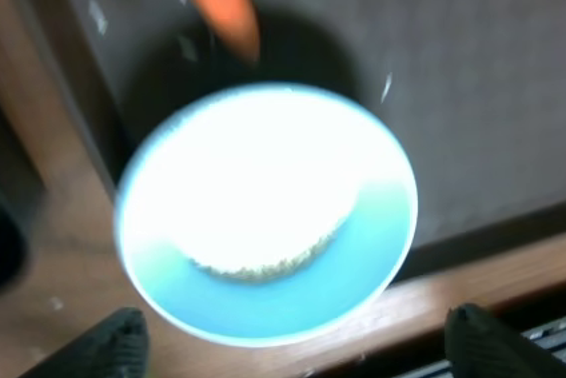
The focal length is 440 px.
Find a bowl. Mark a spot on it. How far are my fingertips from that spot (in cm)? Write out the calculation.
Where the fingertips would meet: at (293, 327), depth ≈ 9.5 cm
Bowl: at (251, 314), depth ≈ 21.1 cm
Forward = object depth - fingertip depth = 21.1 - 9.5 = 11.6 cm
Right of the fingertips ≈ -2.2 cm
Down from the fingertips ≈ 3.5 cm
Distance = √(forward² + right² + down²) = √(11.6² + (-2.2)² + 3.5²) = 12.3 cm
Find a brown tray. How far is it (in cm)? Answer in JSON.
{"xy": [542, 124], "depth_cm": 23.2}
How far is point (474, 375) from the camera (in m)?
0.085
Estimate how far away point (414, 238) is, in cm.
25.0
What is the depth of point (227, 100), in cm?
15.5
